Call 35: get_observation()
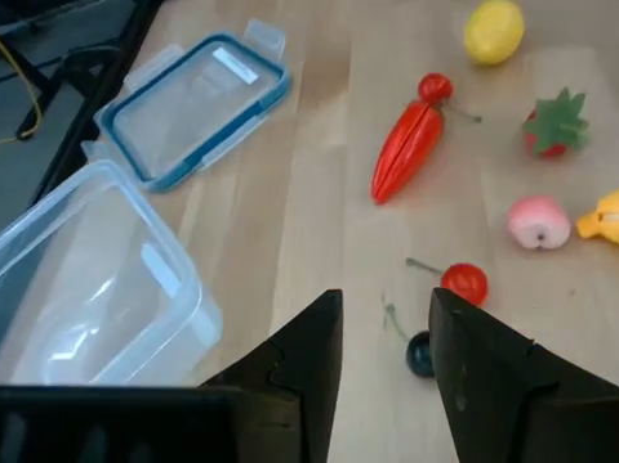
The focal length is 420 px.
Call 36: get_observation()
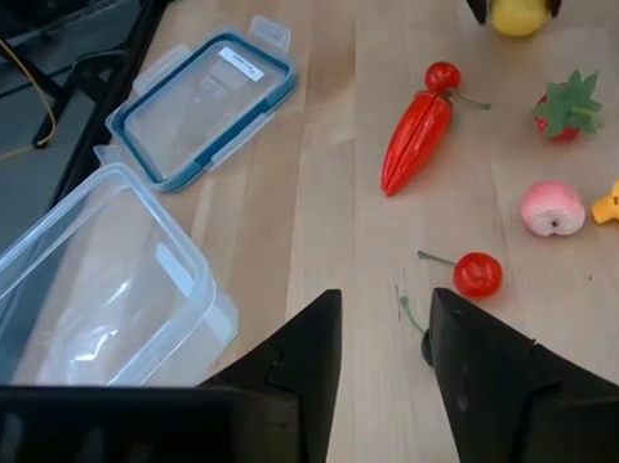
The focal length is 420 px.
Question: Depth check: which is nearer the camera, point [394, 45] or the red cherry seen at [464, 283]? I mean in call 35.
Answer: red cherry seen at [464, 283]

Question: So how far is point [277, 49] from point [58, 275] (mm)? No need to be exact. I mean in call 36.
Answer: 293

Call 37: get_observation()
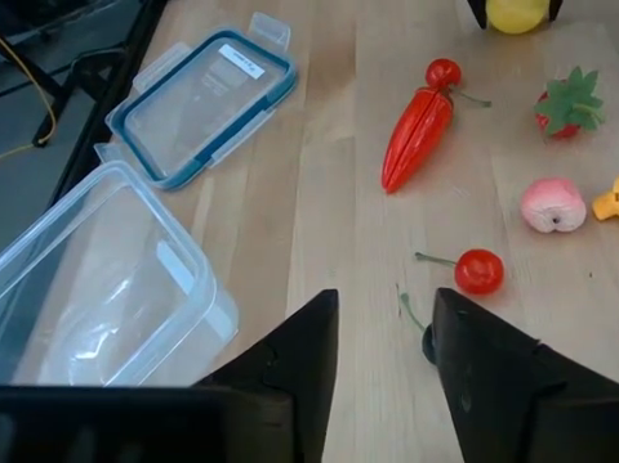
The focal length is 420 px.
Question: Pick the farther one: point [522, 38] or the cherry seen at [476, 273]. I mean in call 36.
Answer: point [522, 38]

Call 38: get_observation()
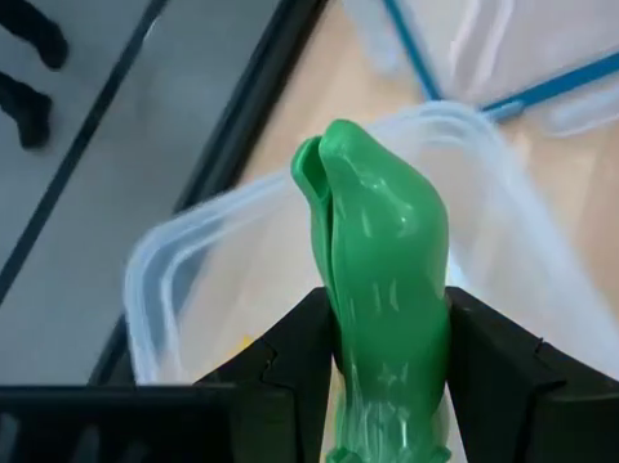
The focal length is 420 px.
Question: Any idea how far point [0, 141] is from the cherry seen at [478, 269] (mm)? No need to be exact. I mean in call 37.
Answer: 3488

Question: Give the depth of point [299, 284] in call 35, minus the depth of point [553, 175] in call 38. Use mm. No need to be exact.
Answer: 71

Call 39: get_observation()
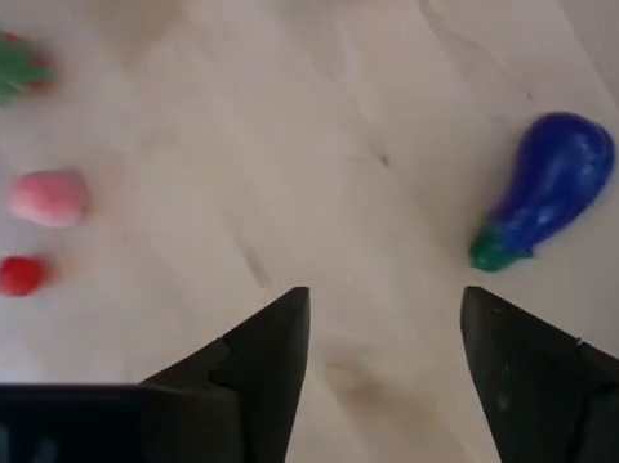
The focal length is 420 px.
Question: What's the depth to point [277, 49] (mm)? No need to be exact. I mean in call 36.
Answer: 423

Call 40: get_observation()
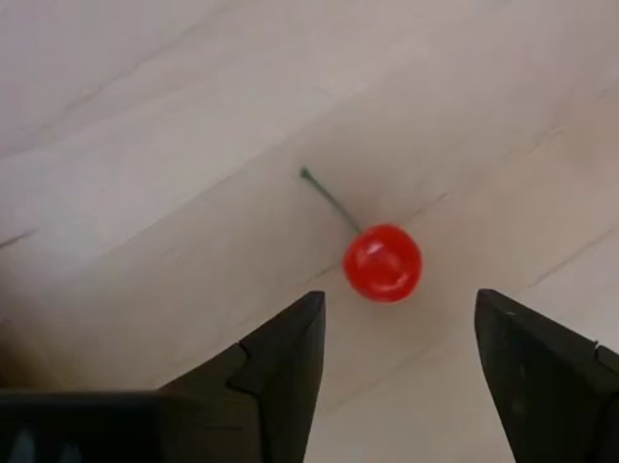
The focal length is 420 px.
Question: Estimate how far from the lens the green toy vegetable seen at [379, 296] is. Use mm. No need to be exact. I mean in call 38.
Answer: 80

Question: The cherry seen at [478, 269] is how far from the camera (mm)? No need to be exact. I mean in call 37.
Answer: 210

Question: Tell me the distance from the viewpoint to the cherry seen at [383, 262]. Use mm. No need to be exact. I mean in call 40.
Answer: 130

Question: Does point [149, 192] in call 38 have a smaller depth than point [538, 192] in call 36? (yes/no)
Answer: no

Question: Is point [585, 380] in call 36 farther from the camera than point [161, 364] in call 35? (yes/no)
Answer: no

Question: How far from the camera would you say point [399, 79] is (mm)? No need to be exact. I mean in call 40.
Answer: 138

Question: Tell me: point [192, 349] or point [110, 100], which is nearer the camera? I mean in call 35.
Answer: point [192, 349]

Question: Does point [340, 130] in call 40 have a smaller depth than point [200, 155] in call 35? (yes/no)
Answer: yes

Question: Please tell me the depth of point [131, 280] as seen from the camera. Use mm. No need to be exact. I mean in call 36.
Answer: 348

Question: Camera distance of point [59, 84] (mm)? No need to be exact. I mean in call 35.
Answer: 2869

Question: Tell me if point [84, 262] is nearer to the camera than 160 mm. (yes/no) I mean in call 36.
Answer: no

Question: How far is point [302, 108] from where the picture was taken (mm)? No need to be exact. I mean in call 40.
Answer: 140

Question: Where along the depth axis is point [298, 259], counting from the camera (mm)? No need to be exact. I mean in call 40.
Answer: 146

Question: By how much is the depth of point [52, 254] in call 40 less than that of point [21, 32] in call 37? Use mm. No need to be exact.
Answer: 3378

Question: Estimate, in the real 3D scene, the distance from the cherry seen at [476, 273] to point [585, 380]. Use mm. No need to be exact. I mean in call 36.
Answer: 161

